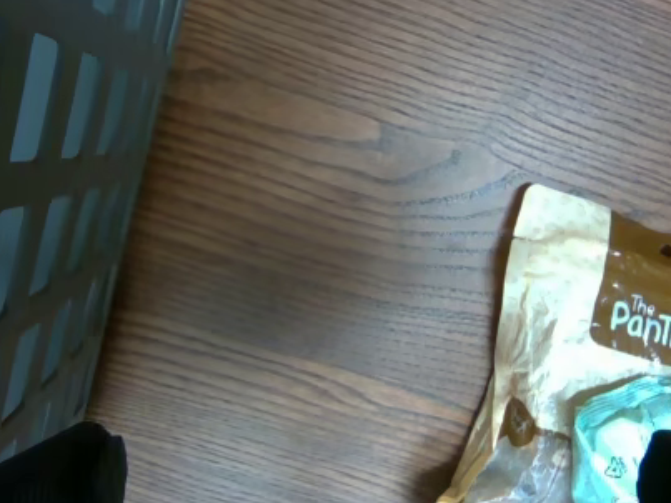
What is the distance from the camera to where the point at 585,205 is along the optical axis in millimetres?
249

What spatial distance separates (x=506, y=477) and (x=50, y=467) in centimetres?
22.8

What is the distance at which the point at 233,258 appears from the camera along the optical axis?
26.6 centimetres

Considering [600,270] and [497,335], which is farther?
[497,335]

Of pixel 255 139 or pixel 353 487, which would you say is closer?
pixel 255 139

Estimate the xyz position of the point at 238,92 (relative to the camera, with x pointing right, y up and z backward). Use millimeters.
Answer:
(-44, 72, -252)

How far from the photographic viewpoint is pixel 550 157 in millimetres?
254

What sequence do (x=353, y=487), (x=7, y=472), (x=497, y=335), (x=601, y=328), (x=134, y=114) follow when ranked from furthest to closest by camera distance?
(x=353, y=487) > (x=497, y=335) > (x=601, y=328) > (x=134, y=114) > (x=7, y=472)

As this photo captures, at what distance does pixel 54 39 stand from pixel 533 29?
0.656 ft

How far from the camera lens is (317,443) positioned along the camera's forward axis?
0.927 ft

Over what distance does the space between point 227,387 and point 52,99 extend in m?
0.176

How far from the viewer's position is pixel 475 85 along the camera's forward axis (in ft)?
0.817

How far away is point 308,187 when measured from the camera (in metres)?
0.259

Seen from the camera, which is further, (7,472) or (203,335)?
(203,335)

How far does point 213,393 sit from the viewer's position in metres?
0.279

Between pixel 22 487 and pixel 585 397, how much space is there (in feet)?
0.772

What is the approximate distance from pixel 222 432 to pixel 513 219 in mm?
184

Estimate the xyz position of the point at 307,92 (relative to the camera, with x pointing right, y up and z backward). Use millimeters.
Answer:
(-12, 73, -251)

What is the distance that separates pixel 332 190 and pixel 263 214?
0.113 ft

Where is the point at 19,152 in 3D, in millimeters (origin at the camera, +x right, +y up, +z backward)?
(-73, 23, -130)

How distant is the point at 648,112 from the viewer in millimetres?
249

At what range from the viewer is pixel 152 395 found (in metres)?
0.280

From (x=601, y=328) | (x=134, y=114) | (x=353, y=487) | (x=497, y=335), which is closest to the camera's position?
(x=134, y=114)
